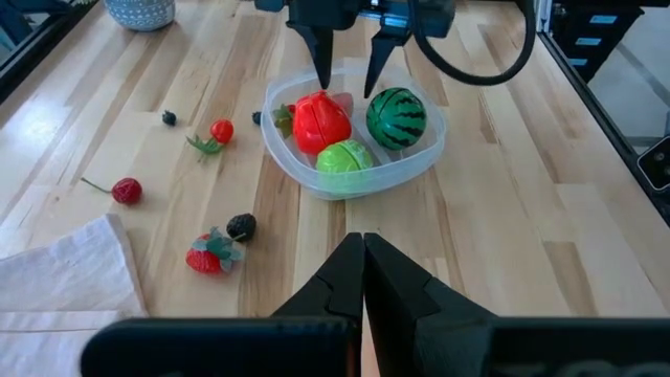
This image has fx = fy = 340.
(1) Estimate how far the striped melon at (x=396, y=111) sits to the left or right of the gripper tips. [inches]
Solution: Right by 1.7 inches.
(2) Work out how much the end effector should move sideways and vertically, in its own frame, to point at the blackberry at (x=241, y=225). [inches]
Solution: Left by 3.7 inches, down by 2.9 inches.
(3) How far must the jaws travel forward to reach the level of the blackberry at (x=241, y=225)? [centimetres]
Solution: 16.9 centimetres.
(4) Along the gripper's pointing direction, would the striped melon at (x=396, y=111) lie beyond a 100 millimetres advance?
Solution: Yep.
